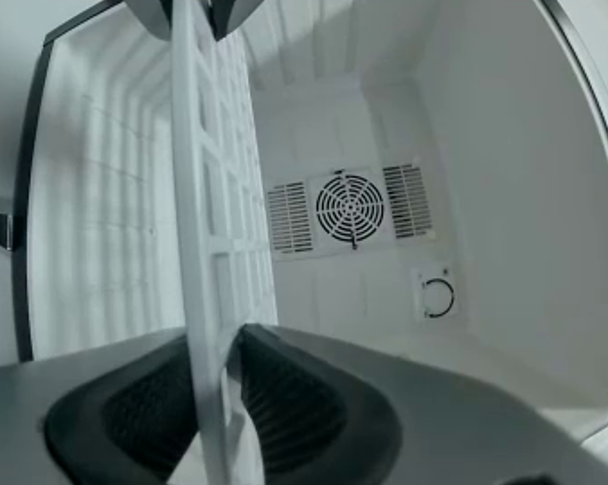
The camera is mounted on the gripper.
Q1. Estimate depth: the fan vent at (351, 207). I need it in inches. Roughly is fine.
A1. 13 in

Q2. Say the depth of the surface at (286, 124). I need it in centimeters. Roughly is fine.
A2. 34 cm

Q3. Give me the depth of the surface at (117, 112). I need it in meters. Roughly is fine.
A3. 0.21 m

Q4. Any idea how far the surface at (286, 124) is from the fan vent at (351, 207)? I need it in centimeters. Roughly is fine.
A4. 14 cm

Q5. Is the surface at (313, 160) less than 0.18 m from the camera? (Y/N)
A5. N

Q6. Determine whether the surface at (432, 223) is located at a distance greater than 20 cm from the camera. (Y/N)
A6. Y

